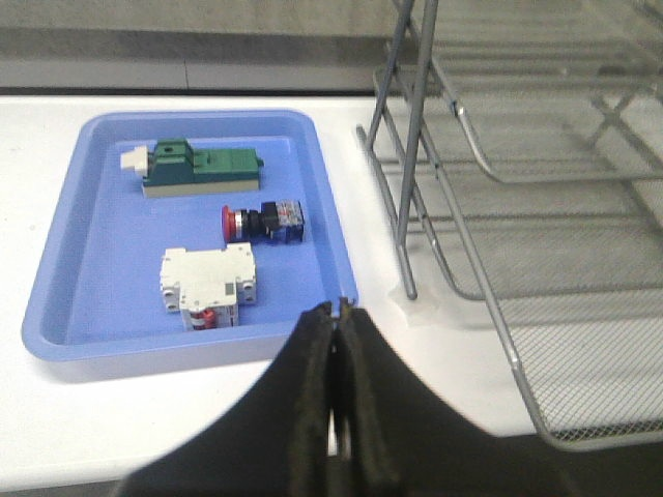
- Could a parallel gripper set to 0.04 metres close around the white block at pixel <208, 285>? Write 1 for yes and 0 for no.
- 0
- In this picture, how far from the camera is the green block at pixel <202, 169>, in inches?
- About 20.4 inches
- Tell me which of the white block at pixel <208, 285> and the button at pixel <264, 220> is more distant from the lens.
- The button
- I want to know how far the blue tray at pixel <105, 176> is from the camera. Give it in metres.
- About 0.541 metres
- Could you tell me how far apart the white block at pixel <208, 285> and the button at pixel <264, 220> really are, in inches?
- About 3.7 inches
